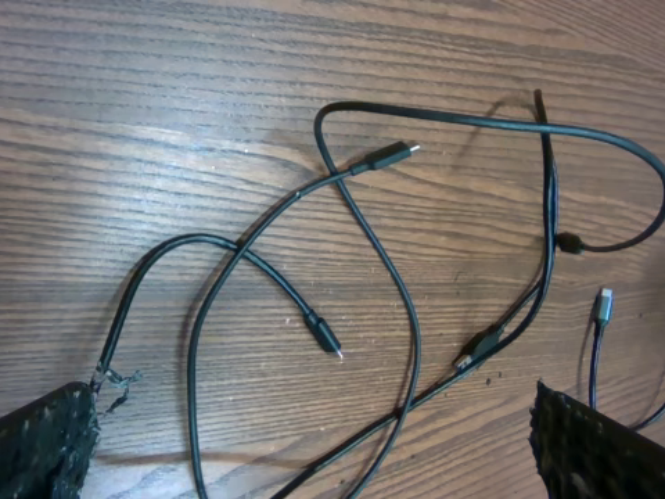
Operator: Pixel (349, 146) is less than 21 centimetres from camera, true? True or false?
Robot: False
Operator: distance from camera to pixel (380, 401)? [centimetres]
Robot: 29.0 centimetres
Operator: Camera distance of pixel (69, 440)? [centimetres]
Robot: 8.4 centimetres
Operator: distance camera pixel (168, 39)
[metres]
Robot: 0.209 metres
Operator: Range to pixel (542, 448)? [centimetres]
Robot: 9.3 centimetres
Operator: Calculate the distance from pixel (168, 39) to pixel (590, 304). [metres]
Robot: 0.382 metres
